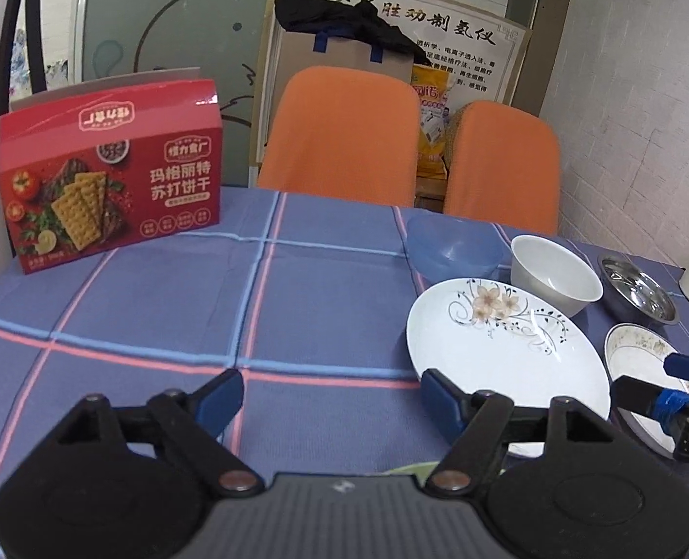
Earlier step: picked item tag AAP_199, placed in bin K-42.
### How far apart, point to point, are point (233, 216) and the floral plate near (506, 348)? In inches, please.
roughly 12 inches

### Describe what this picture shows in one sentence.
A black gripper is in front of a table with a blue checked cloth, which holds a red cracker box, some plates and some bowls, with two orange chairs behind it.

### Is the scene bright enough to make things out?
Yes, it is evenly lit

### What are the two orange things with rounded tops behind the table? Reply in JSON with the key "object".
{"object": "chairs"}

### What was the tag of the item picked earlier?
AAP_199

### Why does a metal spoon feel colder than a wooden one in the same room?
Metal conducts heat away from your hand faster than wood does.

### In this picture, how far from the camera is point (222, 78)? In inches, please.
roughly 46 inches

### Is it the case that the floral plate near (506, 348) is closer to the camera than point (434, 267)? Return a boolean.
true

